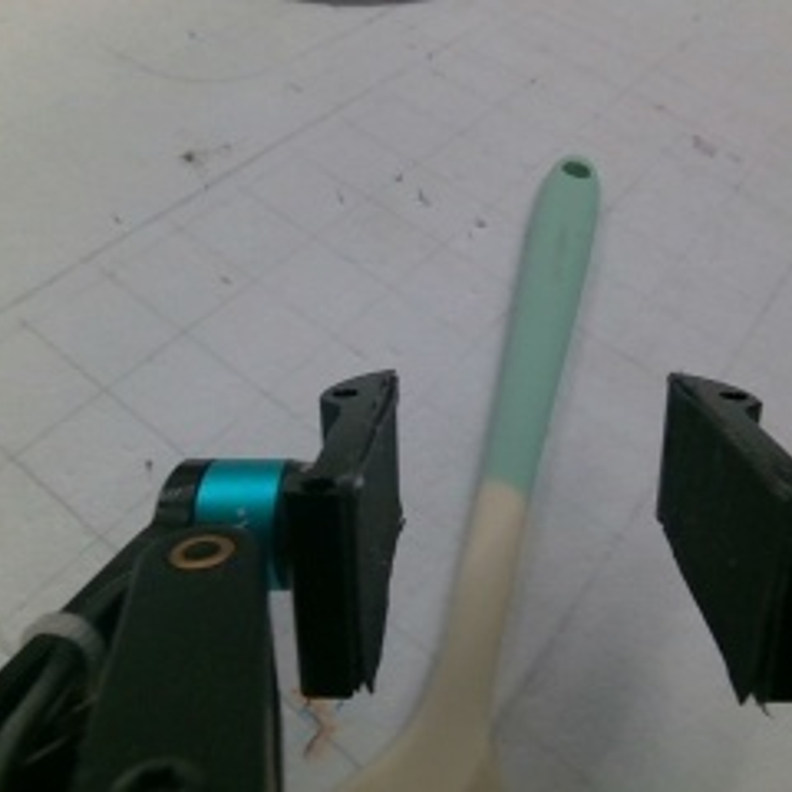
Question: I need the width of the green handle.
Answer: Approximately 13 mm

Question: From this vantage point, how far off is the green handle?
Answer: Approximately 184 mm

